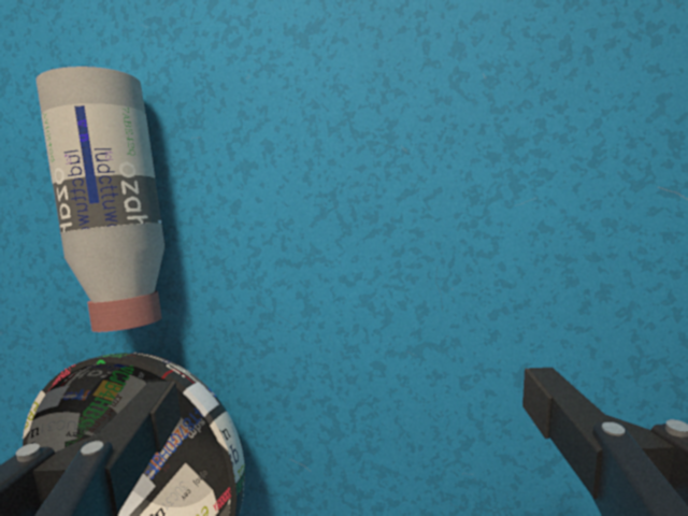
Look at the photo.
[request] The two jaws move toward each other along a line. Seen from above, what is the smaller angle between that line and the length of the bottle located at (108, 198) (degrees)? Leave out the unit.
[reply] 85
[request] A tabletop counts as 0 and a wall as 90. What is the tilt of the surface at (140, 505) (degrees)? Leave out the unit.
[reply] 36
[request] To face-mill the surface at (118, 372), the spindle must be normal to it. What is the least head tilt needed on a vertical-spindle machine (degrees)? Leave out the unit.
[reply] 46
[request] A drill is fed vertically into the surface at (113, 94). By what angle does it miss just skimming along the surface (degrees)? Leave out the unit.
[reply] 29
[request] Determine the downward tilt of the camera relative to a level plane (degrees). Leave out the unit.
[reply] 76
